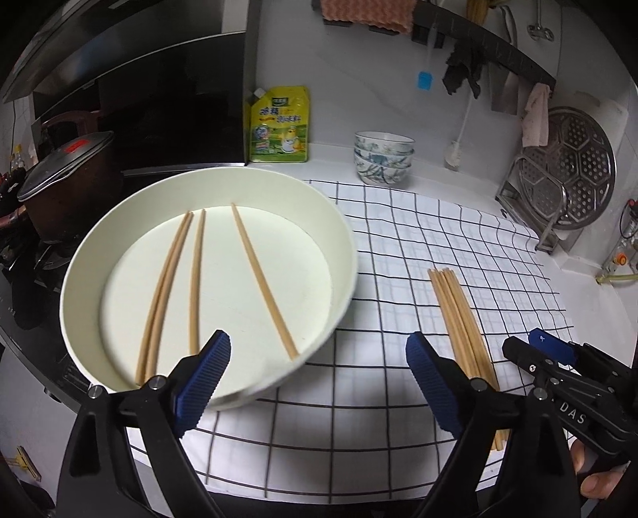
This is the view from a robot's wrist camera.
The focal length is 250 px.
Estimate how far from the lens the surface at <237, 283> is. No need to be exact. Answer: Approximately 23 cm.
Find the distance between the surface at <186, 138> and the camera. No need to be exact. Answer: Close to 42 cm.
What's the distance to the surface at <278, 273> from the camera position? No need to be exact. Answer: That's 25 cm.
Tell me how far into the scene the surface at <474, 329> sits, measured from the camera. No need to be exact. Answer: 24 cm from the camera.
What is the depth value of the surface at <503, 183>? No need to be exact. Answer: About 51 cm.
Find the distance between the surface at <421, 372> and the camera. No need to be exact. Answer: 9 cm from the camera.
